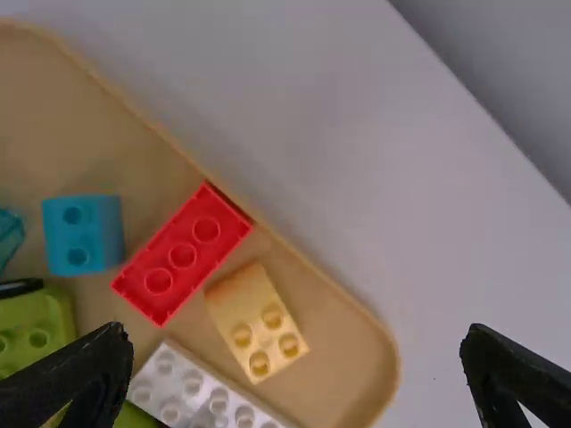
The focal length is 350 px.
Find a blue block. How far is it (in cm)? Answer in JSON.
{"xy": [83, 234], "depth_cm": 14.5}
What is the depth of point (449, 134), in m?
0.195
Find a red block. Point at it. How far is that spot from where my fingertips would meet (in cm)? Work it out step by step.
Where the fingertips would meet: pixel (294, 343), depth ≈ 9.5 cm
Red block: pixel (183, 254), depth ≈ 16.8 cm
Forward = object depth - fingertip depth = 16.8 - 9.5 = 7.3 cm
Right of the fingertips ≈ -5.4 cm
Down from the fingertips ≈ -1.6 cm
Distance = √(forward² + right² + down²) = √(7.3² + (-5.4)² + (-1.6)²) = 9.2 cm
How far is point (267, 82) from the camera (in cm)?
17.8
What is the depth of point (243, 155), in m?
0.179
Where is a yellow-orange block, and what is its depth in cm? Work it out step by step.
Location: (257, 324)
Opposite edges: (228, 276), (281, 369)
Size in pixels = √((281 - 228)² + (369 - 276)²) = 107 px
Physical size ≈ 5.3 cm
Depth = focal length · physical size / size in pixels = 350 · 5.3 / 107 = 17.3 cm
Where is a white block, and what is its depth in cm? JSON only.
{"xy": [201, 392], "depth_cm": 17.3}
